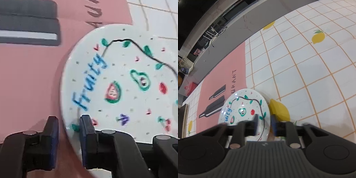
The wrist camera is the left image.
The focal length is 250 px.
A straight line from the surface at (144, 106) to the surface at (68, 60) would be 0.08 m long.
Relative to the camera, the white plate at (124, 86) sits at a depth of 0.21 m.
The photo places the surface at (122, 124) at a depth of 0.20 m.
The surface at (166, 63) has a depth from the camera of 0.24 m.
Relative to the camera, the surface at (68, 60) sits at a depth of 0.18 m.
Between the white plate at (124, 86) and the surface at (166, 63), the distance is 0.06 m.
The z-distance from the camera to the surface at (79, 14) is 0.22 m.
